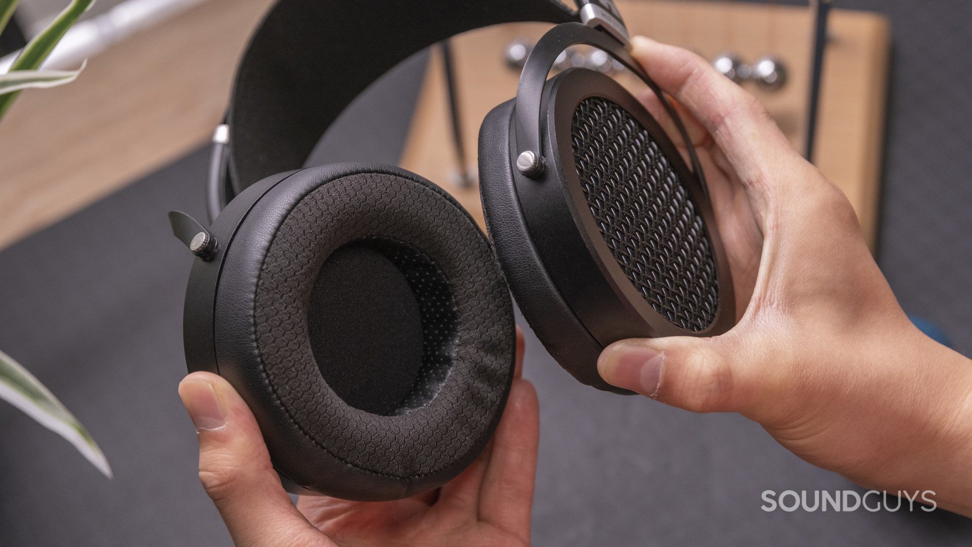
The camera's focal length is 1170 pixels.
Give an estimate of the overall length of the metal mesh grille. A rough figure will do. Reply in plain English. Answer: Roughly 8 centimeters.
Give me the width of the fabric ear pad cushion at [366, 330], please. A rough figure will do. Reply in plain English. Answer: About 10 centimeters.
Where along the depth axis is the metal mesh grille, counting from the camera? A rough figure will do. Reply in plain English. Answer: 35 centimeters.
